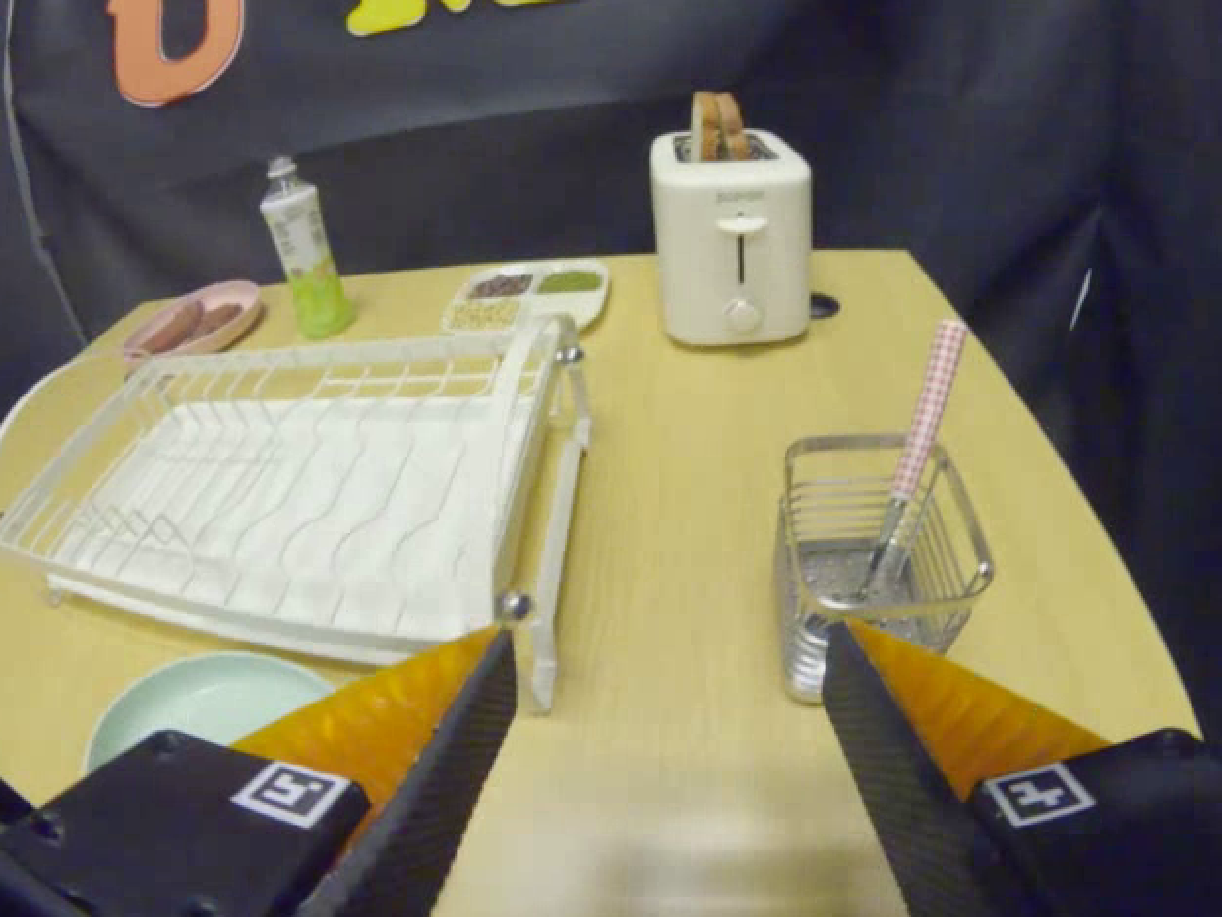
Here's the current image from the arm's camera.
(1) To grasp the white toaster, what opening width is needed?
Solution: My estimate is 11.6 cm.
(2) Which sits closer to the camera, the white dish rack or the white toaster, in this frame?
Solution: The white dish rack, I think.
